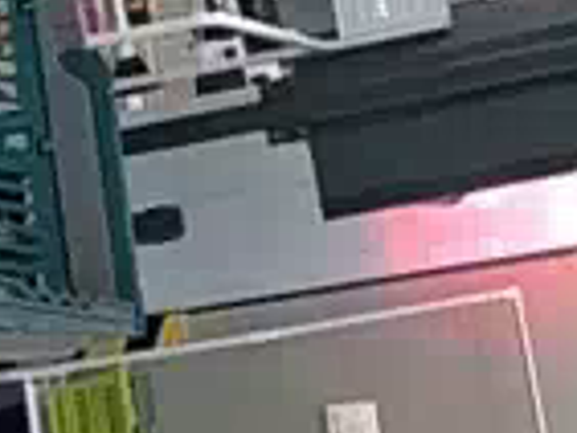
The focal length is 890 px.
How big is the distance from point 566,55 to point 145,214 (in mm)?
834

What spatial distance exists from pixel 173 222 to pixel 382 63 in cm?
52.8

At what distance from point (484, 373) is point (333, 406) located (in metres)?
0.371

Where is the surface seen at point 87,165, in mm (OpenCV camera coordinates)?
(-123, -31, 535)

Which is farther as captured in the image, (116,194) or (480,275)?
(480,275)

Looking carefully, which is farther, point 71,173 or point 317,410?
point 317,410

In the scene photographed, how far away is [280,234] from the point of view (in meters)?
2.251

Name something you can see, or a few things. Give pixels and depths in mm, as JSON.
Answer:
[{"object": "basket", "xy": [79, 202], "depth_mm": 531}]

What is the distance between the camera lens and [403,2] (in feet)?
5.290

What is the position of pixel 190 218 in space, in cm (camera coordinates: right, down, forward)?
(-25.5, 0.7, 225.5)

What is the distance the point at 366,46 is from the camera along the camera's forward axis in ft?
5.303

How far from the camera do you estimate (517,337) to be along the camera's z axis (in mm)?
2183

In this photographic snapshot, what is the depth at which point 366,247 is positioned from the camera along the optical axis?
2242 millimetres

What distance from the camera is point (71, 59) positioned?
546 mm

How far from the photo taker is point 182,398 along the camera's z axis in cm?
221.2

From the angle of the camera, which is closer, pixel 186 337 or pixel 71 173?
pixel 71 173

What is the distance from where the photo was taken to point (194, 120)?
1.534 metres

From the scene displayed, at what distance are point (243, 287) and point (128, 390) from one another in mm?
449
